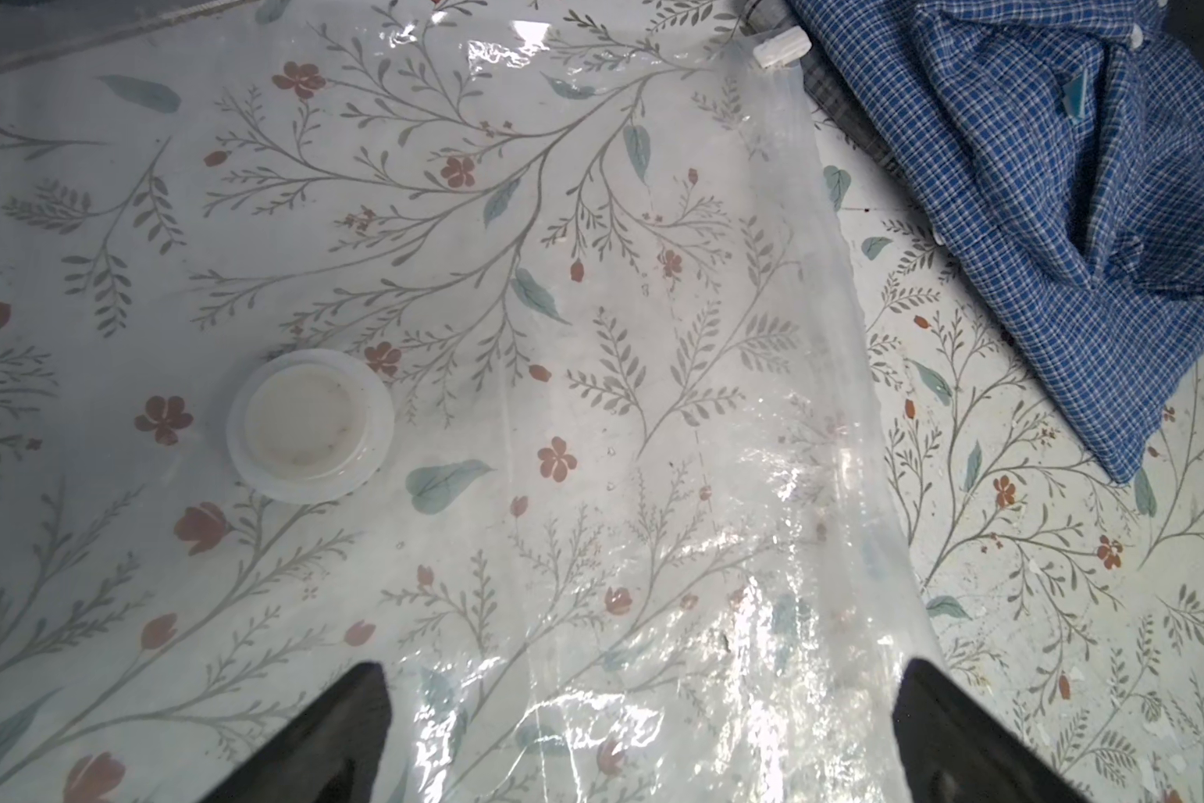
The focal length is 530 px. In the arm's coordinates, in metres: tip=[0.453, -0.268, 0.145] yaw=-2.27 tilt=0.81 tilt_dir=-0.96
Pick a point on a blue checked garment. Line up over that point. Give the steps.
Blue checked garment: at (1089, 207)
Going straight down, the gripper lands at: (559, 619)
Offset right in the picture ≈ 0.272 m
Offset up in the picture ≈ 0.191 m
Picture right, in the arm's axes = (cos(yaw), sin(yaw)) = (cos(-2.27), sin(-2.27)) = (-0.644, -0.765)
Picture up, in the arm's axes = (-sin(yaw), cos(yaw)) = (0.765, -0.644)
Move = offset right * picture right + offset up * picture up = 0.272 * (-0.644, -0.765) + 0.191 * (0.765, -0.644) = (-0.029, -0.331) m
New position = tip + move = (0.453, -0.268) + (-0.029, -0.331) = (0.424, -0.599) m
Length of the move = sqrt((-0.029)^2 + (-0.331)^2) = 0.332 m
Lined up to begin with (within 0.02 m)? 0.332 >= 0.02, so no
